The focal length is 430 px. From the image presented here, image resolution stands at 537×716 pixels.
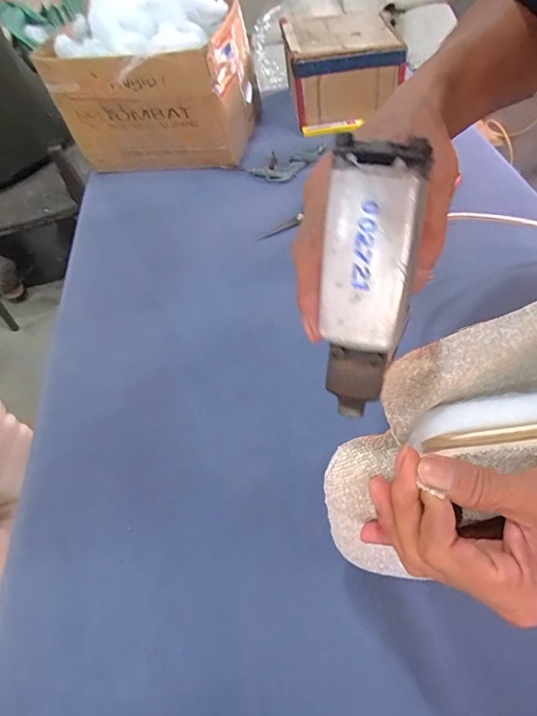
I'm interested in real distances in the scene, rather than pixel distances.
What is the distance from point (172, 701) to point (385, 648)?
7.28 inches

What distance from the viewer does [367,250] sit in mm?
180

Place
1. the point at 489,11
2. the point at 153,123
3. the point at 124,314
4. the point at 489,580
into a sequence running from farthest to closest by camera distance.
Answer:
the point at 153,123, the point at 124,314, the point at 489,11, the point at 489,580

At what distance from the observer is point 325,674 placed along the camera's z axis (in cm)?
38.0

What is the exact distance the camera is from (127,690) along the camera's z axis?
1.276 feet

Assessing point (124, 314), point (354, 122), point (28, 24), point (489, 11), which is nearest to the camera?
point (489, 11)

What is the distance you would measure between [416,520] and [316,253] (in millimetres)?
143

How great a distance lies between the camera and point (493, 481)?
0.663 feet

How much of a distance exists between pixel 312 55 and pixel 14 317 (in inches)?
61.12

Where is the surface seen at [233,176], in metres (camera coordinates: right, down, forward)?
(-0.058, -0.335, 0.784)

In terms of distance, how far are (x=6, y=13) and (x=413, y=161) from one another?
2.190 meters

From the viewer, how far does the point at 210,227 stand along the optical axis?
73.8 centimetres

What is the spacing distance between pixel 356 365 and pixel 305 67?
749 millimetres

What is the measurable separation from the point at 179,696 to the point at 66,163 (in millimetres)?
1653

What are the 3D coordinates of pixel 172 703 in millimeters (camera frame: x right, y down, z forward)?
(-76, 285, 382)

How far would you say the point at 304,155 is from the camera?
77.1 centimetres

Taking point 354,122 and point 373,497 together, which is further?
point 354,122

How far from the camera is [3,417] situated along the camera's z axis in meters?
1.138

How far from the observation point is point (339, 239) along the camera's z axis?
185 millimetres

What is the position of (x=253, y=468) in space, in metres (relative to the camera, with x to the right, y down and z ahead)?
(-0.013, 0.122, 0.494)

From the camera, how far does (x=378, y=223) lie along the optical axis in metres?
0.174

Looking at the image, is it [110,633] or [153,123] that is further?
[153,123]

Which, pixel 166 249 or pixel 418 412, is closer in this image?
pixel 418 412
